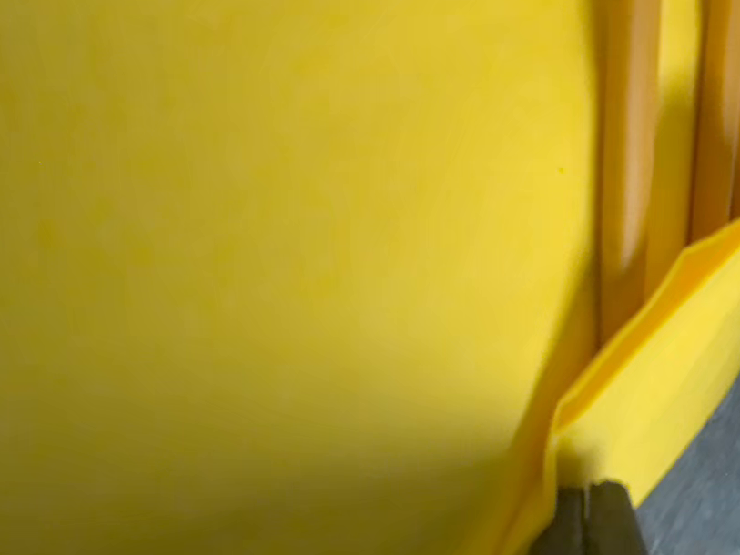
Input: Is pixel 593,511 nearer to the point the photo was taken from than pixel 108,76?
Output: nope
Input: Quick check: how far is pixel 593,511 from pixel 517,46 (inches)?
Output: 2.3 in
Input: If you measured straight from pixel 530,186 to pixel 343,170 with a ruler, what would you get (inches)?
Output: 1.0 in
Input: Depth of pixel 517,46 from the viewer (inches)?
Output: 2.5 in
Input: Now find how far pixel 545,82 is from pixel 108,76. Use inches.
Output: 1.7 in
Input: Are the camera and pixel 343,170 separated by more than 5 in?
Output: nope
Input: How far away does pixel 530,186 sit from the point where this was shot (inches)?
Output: 2.8 in
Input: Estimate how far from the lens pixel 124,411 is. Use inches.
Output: 2.2 in
